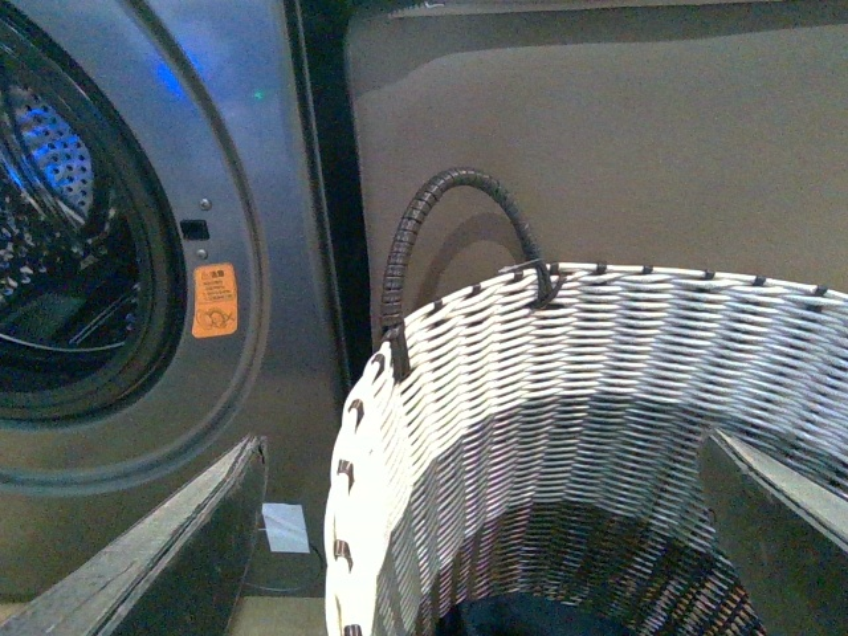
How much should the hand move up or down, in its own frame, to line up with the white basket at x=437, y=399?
down 16.5 centimetres
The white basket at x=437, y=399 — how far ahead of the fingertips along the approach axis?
about 22.3 centimetres
